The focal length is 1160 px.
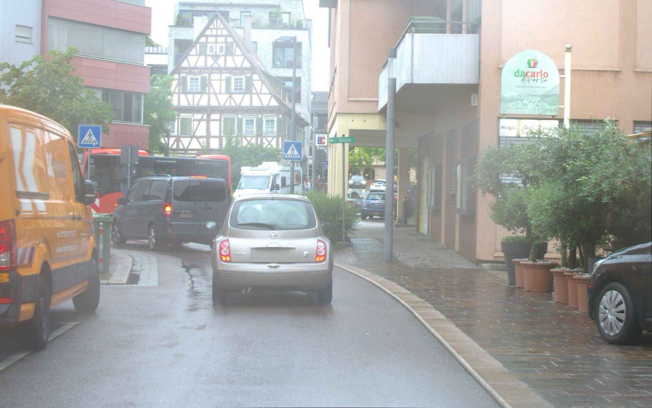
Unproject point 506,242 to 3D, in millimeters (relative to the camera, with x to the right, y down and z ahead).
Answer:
(3678, 863, 23486)

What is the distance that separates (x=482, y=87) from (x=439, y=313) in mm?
10791

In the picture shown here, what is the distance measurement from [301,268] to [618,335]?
5014 millimetres

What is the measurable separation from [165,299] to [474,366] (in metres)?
7.75

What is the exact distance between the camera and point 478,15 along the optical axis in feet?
86.9

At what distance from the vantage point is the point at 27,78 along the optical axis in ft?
140

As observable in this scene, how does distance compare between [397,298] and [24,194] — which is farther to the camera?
[397,298]

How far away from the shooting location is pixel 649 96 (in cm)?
2346

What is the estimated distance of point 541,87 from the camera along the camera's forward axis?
65.6 ft

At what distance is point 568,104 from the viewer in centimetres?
2345

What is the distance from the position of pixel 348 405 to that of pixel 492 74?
16.1m

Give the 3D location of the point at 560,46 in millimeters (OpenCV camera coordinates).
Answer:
(4789, -3070, 23512)

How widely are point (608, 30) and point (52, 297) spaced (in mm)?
15491

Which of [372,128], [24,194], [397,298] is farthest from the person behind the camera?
[372,128]

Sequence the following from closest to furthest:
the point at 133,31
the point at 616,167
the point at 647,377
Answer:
the point at 647,377 < the point at 616,167 < the point at 133,31

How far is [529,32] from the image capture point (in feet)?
77.1

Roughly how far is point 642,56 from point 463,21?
274 inches

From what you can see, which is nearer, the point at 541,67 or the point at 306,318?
the point at 306,318

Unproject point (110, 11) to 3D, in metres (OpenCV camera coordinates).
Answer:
(-10.30, -9.02, 56.23)

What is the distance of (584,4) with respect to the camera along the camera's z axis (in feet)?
77.2

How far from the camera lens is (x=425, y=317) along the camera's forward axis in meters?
14.0

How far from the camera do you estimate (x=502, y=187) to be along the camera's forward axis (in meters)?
19.3

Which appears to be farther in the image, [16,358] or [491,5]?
[491,5]
